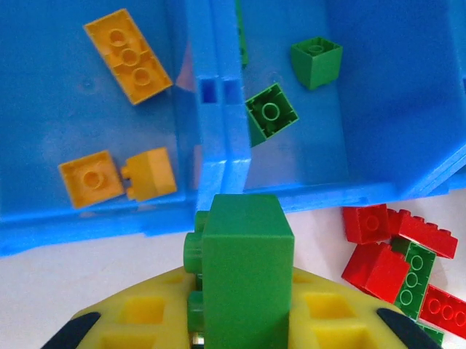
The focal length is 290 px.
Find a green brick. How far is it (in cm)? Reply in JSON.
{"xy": [244, 269], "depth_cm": 6.3}
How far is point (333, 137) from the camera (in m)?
0.263
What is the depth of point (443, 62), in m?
0.172
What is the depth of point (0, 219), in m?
0.192
